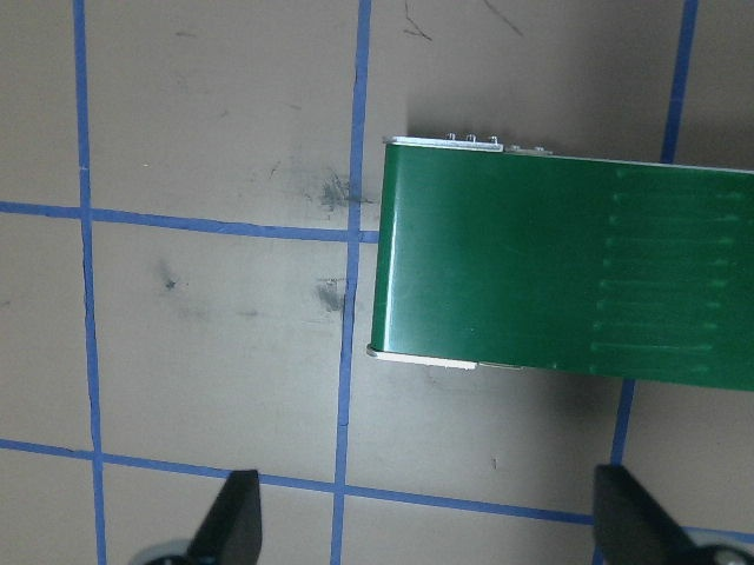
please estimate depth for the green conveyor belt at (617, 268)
37 centimeters
